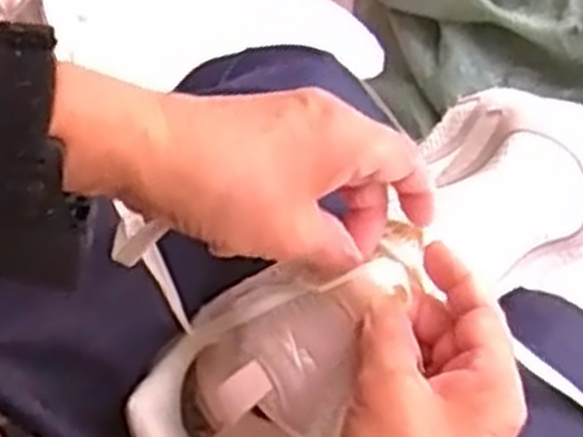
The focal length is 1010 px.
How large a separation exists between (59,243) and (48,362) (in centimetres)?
8.0

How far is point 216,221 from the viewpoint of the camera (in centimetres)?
35.4

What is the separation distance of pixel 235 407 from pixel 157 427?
0.152 ft

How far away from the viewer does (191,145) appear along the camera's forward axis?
339 millimetres

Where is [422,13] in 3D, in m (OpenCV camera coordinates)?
(0.102, -0.159, 0.779)

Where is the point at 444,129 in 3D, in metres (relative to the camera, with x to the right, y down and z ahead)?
(0.087, -0.051, 0.573)

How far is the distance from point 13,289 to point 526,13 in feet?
1.56

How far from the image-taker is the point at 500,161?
0.45m

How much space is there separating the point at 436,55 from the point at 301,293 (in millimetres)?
411

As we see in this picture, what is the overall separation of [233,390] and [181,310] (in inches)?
1.89

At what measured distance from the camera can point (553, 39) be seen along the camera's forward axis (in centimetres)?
75.0

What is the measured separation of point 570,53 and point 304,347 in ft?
1.41

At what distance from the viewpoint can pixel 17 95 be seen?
0.32 m

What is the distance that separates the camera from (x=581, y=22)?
2.449 ft

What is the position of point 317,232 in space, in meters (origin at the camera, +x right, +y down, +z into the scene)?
(0.010, 0.005, 0.382)

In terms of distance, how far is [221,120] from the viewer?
351mm

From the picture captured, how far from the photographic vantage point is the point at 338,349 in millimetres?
416

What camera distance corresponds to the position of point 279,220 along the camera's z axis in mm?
356
